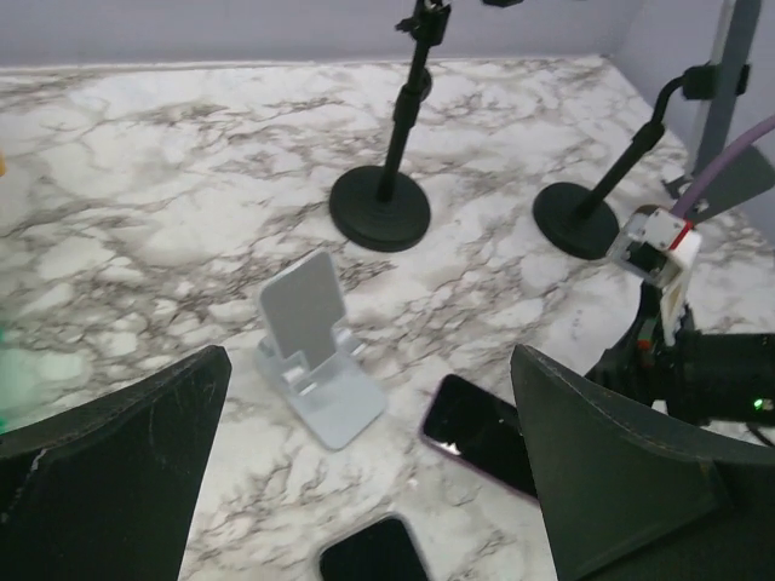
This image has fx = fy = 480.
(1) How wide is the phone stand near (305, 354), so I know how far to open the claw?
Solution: 8.7 cm
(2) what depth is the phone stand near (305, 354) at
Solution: 35.2 cm
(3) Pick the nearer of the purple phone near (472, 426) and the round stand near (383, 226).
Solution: The purple phone
